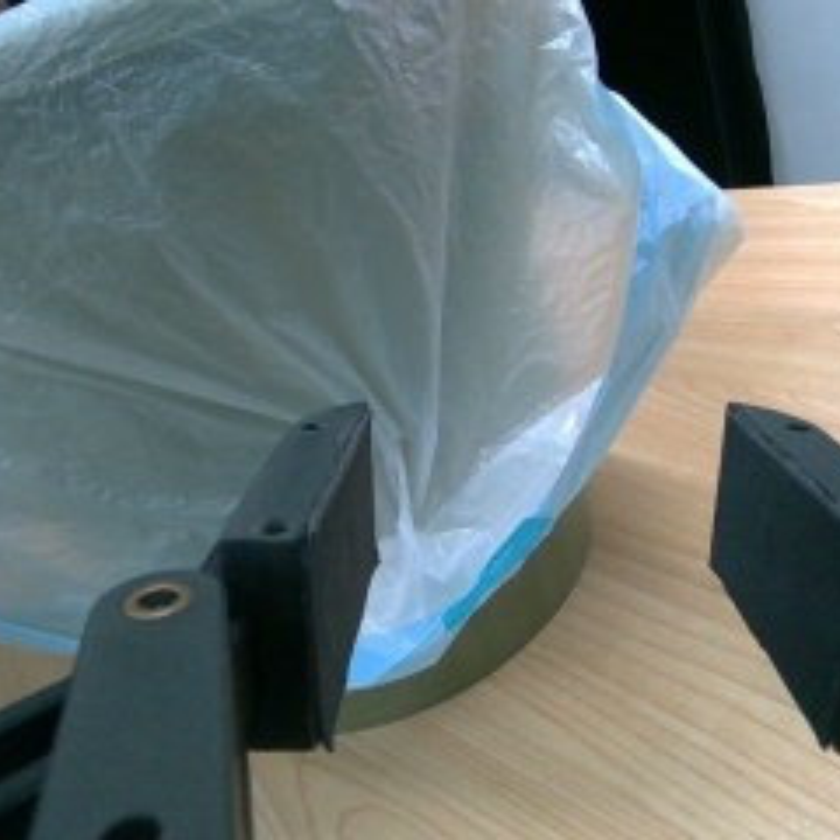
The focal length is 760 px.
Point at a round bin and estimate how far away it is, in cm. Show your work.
Pixel: (512, 614)
Edge pixels: (371, 725), (590, 539)
Apparent span = √((590 - 371)² + (725 - 539)²) = 287 px
Real span ≈ 9.6 cm
Distance from the camera = focal length · real span / apparent span = 760 · 9.6 / 287 = 25.4 cm
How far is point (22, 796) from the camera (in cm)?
6.6
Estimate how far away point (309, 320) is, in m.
0.175
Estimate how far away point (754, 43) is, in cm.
176.3
